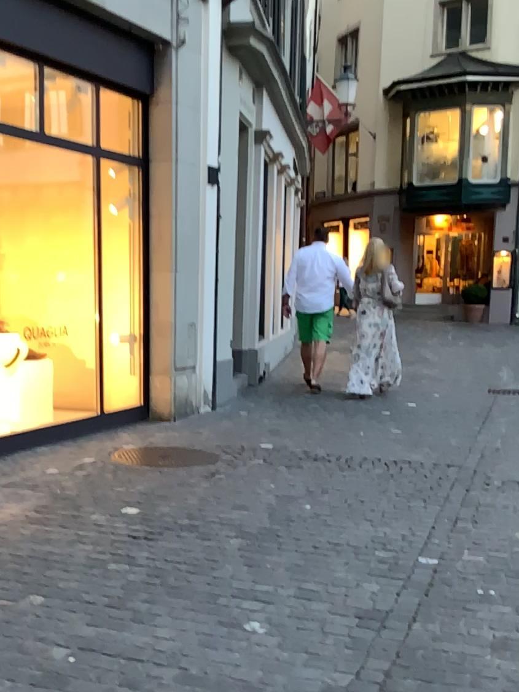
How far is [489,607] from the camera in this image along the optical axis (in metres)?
3.89

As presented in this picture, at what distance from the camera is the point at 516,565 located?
4.43 m

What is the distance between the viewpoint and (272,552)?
4.61 m

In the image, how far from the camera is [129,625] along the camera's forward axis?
11.8 feet

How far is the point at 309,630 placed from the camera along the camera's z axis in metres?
3.64

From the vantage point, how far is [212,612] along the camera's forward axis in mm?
3801

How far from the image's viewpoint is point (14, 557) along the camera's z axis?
435 centimetres
